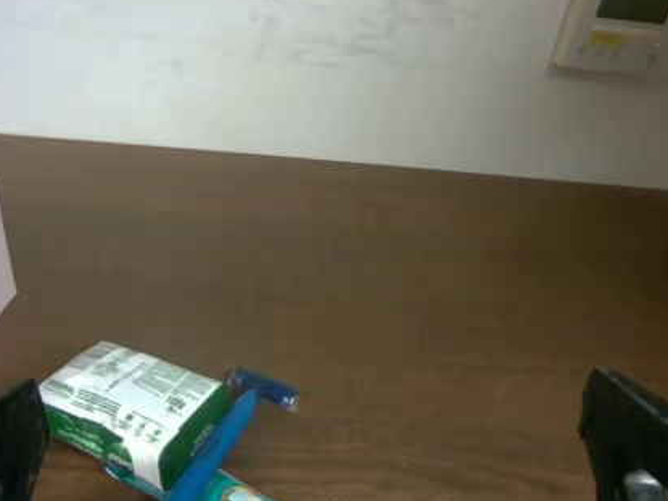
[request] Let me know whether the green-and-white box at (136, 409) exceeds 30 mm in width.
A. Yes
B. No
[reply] A.
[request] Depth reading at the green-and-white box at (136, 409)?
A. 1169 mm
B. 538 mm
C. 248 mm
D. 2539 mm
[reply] C.
